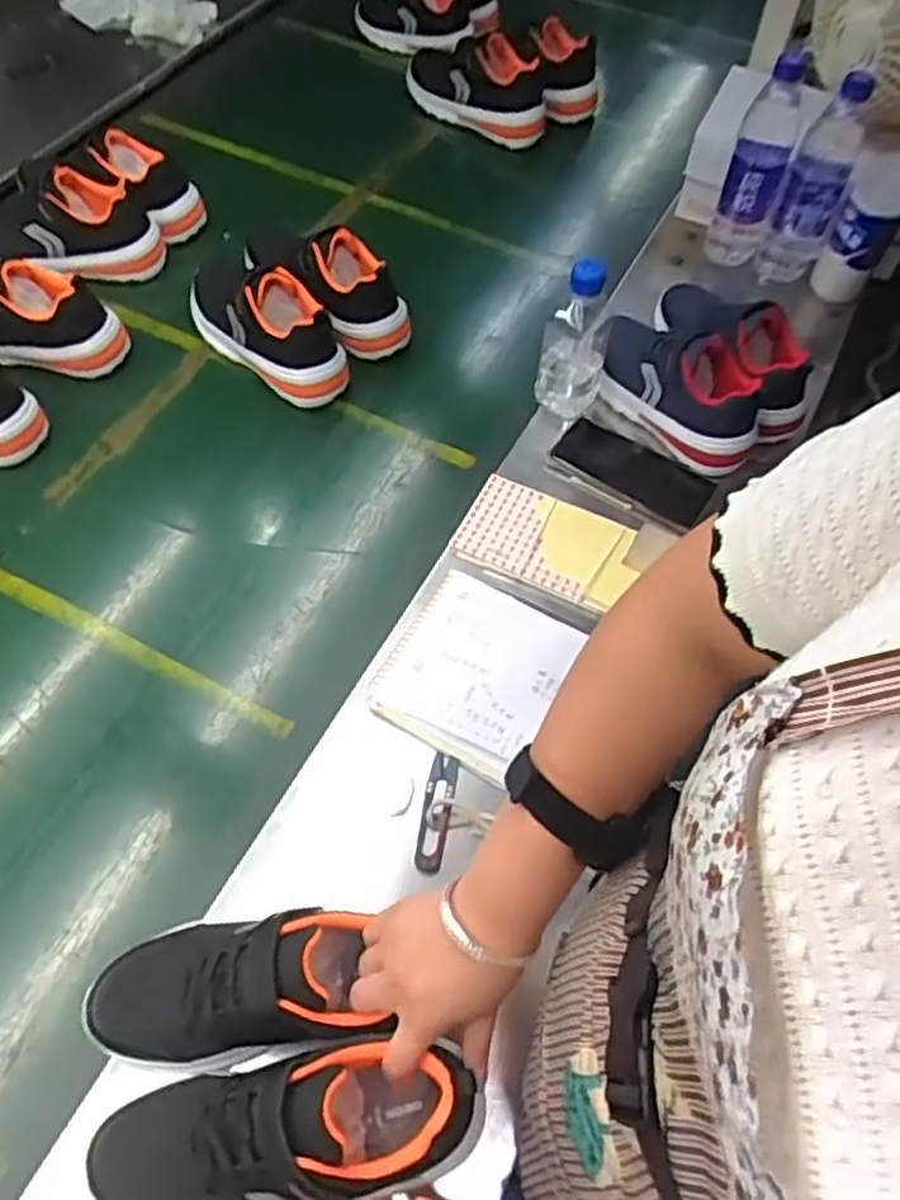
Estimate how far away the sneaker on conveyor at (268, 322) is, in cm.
91.0
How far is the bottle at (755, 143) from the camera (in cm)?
97.3
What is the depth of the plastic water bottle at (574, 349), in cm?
83.2
